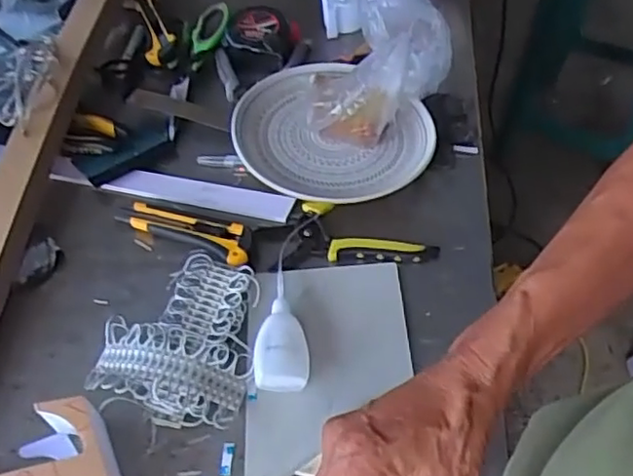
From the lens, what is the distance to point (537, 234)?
1.502m

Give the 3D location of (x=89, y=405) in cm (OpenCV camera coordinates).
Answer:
(-17.5, 12.8, 49.6)

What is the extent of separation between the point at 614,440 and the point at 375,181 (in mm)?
396

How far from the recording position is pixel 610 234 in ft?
1.170

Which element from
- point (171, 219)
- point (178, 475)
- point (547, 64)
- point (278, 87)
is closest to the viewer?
point (178, 475)

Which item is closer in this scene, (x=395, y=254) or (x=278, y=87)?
(x=395, y=254)

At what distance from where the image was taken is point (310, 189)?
24.82 inches

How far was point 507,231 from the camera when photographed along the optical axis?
4.941 feet

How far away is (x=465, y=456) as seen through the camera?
0.327 meters

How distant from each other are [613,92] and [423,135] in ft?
4.809

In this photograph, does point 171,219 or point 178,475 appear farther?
point 171,219

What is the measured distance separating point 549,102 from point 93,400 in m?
1.662

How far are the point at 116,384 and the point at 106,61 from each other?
458 millimetres

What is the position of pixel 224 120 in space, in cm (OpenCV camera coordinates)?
(-10.2, -13.1, 71.8)

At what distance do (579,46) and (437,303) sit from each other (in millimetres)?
1379

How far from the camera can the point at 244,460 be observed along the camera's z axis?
1.649 feet

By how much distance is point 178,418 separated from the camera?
520 mm

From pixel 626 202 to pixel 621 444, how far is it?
145mm

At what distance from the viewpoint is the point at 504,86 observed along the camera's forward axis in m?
1.626

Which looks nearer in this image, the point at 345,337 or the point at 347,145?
the point at 345,337

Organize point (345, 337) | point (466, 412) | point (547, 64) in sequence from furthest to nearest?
point (547, 64) → point (345, 337) → point (466, 412)

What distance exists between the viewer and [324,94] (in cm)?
65.5

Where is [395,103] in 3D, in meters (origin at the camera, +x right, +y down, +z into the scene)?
(0.080, -0.134, 0.648)
